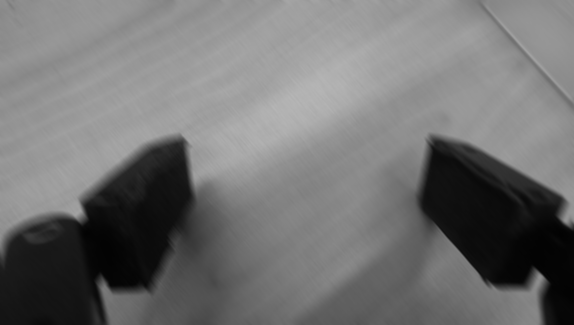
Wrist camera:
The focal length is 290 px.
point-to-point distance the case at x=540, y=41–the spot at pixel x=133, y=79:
18 cm
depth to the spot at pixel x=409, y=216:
10 cm
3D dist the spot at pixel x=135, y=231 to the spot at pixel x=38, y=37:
12 cm
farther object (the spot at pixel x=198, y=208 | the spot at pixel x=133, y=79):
the spot at pixel x=133, y=79
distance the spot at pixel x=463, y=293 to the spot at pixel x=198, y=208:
9 cm
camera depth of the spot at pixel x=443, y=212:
8 cm
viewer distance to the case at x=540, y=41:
13 cm
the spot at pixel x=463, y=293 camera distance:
9 cm
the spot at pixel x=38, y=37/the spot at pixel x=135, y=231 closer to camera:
the spot at pixel x=135, y=231
